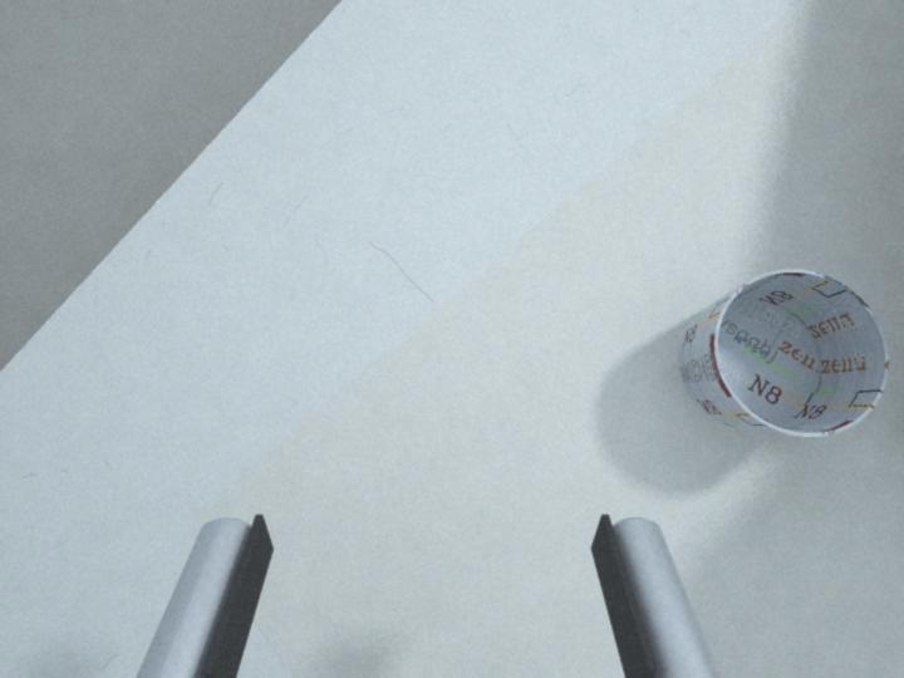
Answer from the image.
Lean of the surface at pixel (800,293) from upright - 3 deg
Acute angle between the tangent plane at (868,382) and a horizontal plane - 88 deg
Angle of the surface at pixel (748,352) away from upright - 90 deg
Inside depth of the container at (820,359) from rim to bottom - 29 mm
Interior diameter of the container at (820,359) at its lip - 54 mm
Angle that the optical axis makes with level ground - 80 deg
